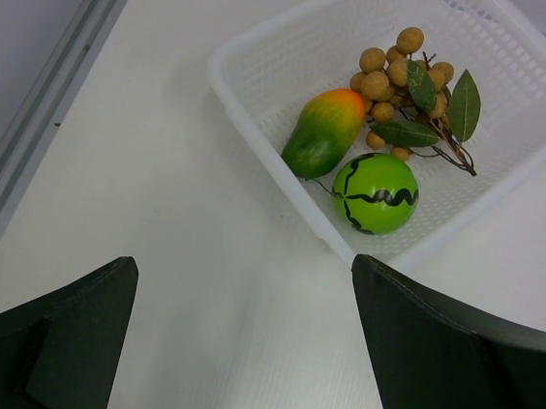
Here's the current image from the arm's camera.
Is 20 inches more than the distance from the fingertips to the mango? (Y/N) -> Y
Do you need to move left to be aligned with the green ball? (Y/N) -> N
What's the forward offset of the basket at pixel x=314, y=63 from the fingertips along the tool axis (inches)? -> Something like 13.7 inches.
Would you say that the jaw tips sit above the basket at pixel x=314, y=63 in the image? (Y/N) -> N.
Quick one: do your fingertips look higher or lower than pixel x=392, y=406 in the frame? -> The fingertips are higher in the frame.
